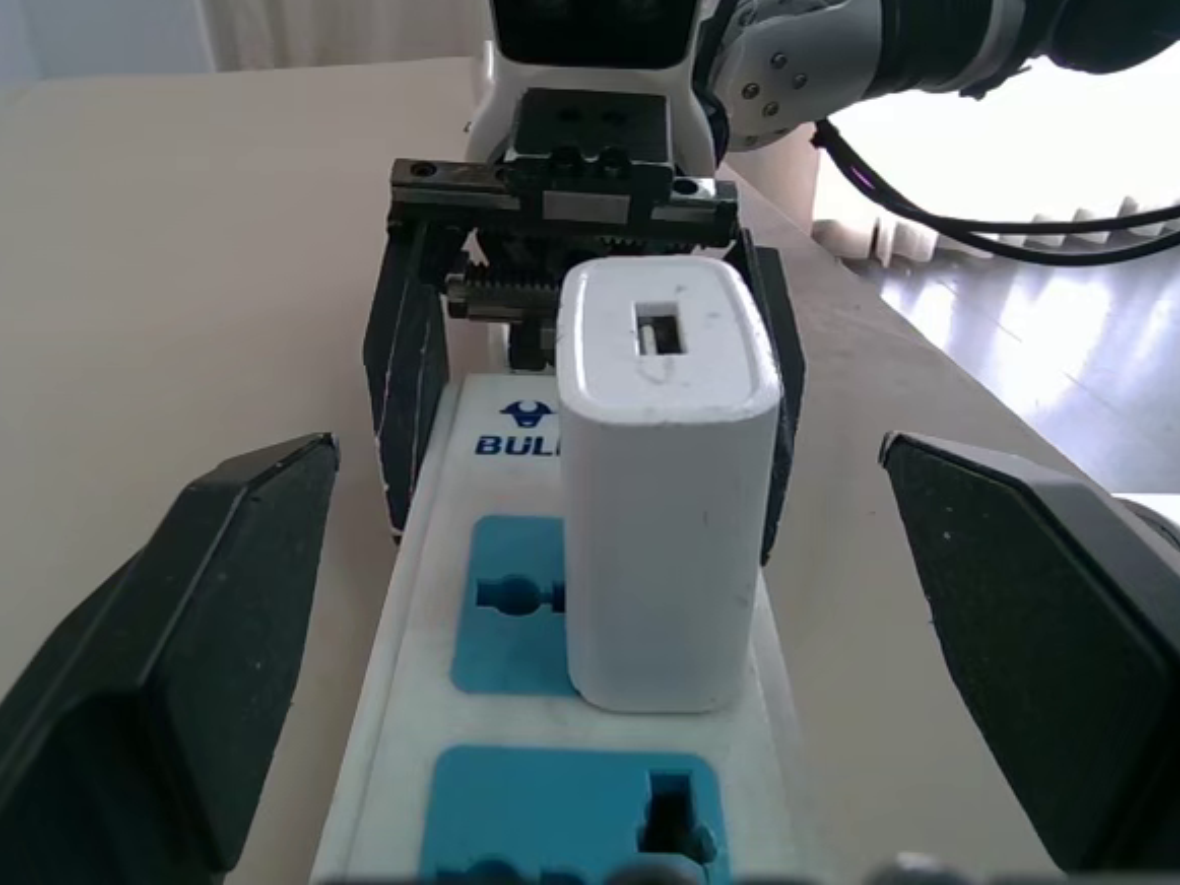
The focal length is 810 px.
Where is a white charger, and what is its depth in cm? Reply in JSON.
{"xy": [667, 368], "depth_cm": 8.7}
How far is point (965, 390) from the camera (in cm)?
23.6
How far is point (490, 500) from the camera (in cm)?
13.6
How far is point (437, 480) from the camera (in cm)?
14.1
